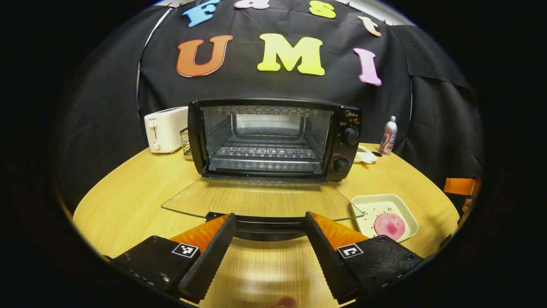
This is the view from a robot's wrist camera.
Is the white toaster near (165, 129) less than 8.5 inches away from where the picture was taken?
No.
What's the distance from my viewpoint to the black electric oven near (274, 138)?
Approximately 18.4 inches.
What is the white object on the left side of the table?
a white toaster
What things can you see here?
There is a toaster oven with its glass door open, a white toaster, a bottle, a tray with a round pink item, colourful letters on a dark cloth, a wooden table and two gripper fingers.
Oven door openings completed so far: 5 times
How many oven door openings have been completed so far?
5 times
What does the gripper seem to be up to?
It seems to be working at the open oven, perhaps opening or closing its door or getting ready to put something inside.
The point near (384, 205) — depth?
Approximately 8.8 inches.
